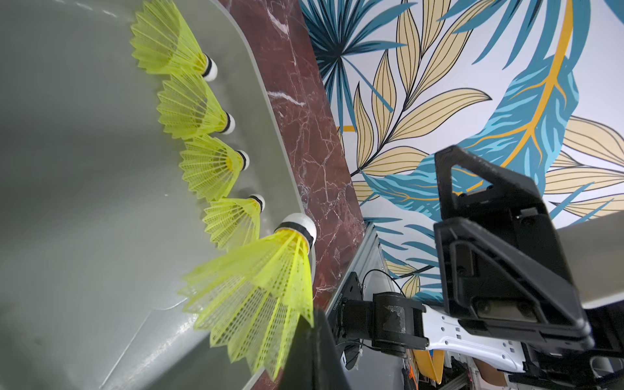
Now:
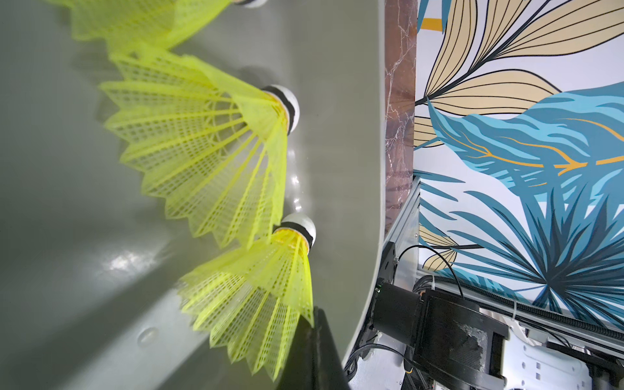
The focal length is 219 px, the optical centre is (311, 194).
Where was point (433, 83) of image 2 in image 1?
[360, 160]
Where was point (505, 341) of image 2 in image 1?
[423, 313]
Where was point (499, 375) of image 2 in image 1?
[421, 336]
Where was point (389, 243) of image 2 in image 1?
[351, 272]
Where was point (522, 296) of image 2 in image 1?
hidden
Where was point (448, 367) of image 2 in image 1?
[385, 336]
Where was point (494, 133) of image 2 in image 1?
[406, 183]
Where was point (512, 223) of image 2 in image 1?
hidden
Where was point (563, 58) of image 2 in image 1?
[421, 138]
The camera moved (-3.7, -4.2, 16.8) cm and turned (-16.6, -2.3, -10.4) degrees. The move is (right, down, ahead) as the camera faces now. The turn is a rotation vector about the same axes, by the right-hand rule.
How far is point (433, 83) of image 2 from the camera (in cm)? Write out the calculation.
Same point in image 1: (360, 160)
Lens distortion: small, but non-square pixels can throw off triangulation
Depth ~ 42.9 cm
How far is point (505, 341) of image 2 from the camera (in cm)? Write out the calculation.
Same point in image 1: (423, 313)
Lens distortion: small, but non-square pixels can throw off triangulation
Depth ~ 24.4 cm
